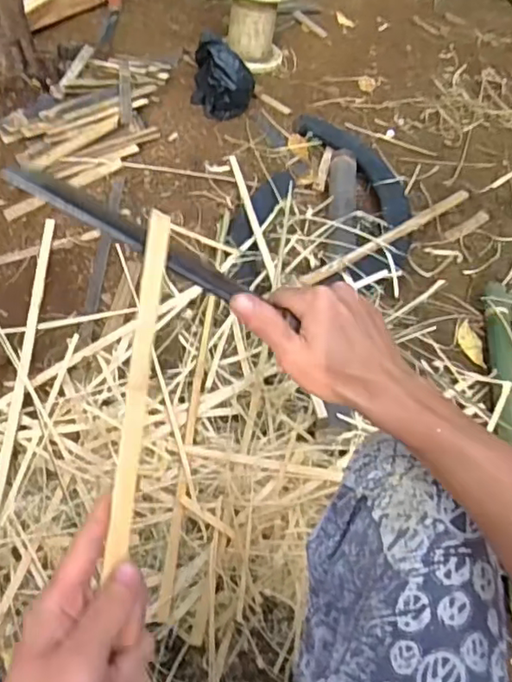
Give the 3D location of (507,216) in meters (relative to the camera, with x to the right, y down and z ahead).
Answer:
(0.588, -0.293, 1.357)

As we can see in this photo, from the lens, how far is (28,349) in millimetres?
976

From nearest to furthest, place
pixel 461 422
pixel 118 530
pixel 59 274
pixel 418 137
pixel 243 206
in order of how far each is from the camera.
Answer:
pixel 118 530 < pixel 461 422 < pixel 59 274 < pixel 243 206 < pixel 418 137

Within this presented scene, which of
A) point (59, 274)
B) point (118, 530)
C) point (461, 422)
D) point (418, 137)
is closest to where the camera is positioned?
point (118, 530)

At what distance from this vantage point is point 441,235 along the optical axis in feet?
4.145

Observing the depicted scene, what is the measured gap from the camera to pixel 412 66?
1763 mm

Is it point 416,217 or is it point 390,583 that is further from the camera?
point 416,217

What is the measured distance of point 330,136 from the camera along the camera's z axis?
1420 millimetres

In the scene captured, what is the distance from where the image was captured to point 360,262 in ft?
3.652

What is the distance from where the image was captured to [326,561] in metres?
0.492

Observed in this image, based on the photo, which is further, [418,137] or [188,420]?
[418,137]

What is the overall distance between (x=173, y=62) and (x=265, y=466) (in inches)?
45.18

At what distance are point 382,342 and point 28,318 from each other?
762mm

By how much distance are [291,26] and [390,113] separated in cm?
54.7

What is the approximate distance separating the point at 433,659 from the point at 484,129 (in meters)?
1.471

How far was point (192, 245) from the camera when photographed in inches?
44.63

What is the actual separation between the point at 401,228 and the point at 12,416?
0.843 metres

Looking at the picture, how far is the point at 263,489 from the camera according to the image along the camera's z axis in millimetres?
870

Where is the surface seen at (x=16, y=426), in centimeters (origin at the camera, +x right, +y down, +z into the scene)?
(-37.8, 13.6, 90.9)

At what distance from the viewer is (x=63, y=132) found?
3.893ft

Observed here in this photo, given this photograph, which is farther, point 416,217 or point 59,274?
point 416,217

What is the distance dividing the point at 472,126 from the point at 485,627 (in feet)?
4.724

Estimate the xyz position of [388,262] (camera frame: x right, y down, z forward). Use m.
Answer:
(0.257, -0.154, 1.126)
